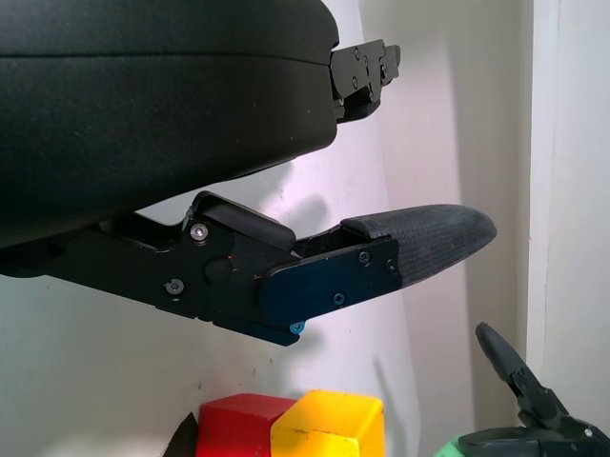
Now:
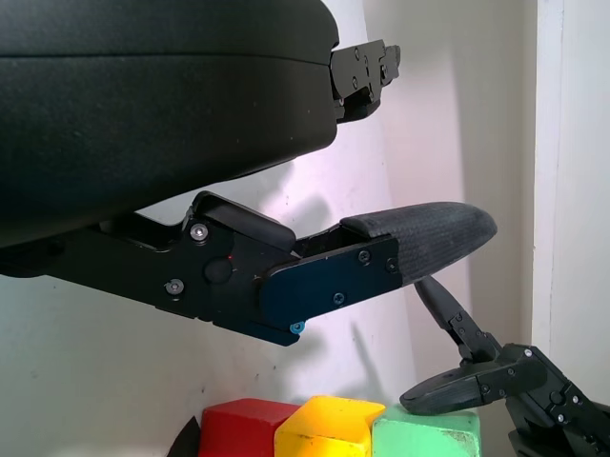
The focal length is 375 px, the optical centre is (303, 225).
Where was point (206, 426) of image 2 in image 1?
[203, 421]
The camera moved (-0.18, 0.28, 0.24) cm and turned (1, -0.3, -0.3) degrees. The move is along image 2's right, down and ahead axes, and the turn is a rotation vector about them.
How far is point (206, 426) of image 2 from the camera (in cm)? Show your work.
Same point in image 1: (203, 421)
Lens distortion: small
Without the rotation = (203, 421) rotated by (-1, 0.3, 0.3) degrees = (203, 429)
Parallax in x = 203 - 206 = -3 px, too small to triangulate
Estimated depth ≈ 21.8 cm
